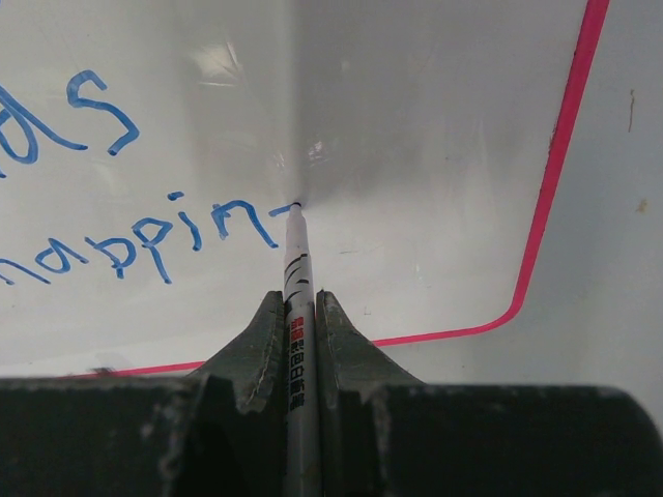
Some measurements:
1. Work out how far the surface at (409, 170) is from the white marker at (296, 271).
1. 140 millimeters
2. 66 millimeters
2
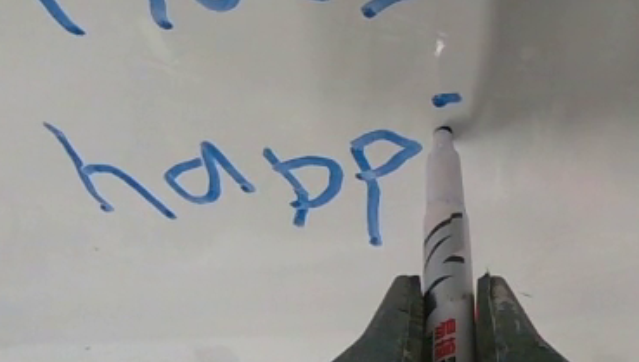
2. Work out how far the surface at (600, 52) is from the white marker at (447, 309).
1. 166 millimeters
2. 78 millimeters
2
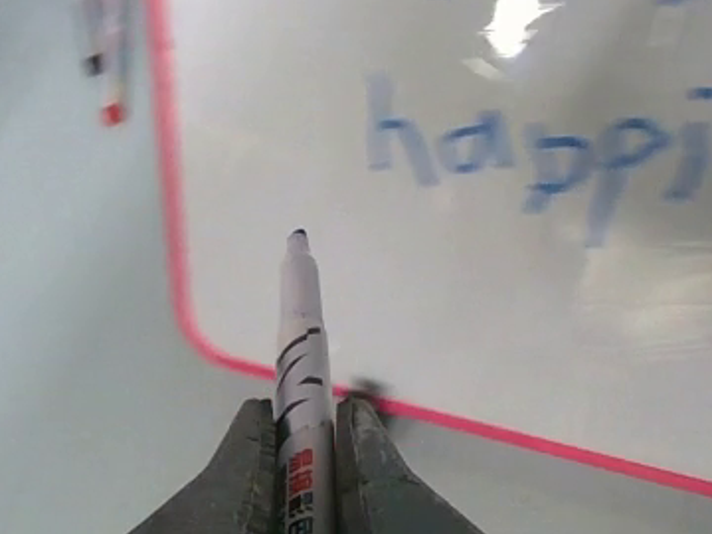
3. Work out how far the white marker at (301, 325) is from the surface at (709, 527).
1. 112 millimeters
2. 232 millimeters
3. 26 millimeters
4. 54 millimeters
2
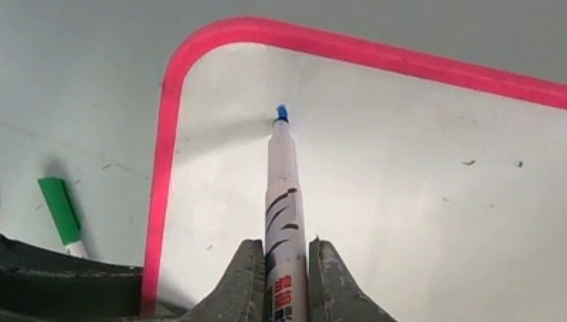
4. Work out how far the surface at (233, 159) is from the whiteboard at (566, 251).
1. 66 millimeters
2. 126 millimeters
2
